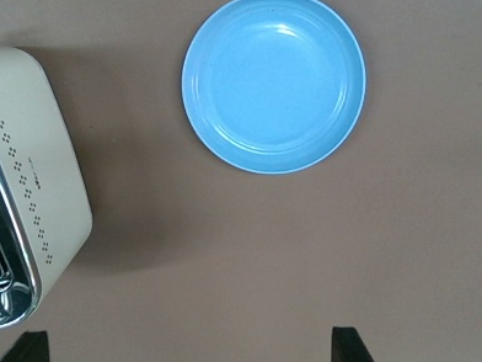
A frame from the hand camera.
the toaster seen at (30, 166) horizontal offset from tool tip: left: 7 inches
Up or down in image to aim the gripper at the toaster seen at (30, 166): up
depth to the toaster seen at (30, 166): 17 inches
